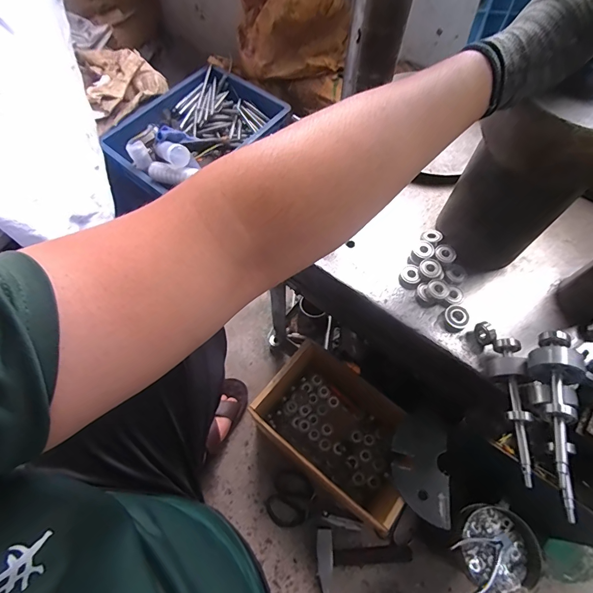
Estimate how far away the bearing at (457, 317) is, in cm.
50.5
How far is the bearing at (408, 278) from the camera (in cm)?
53.7
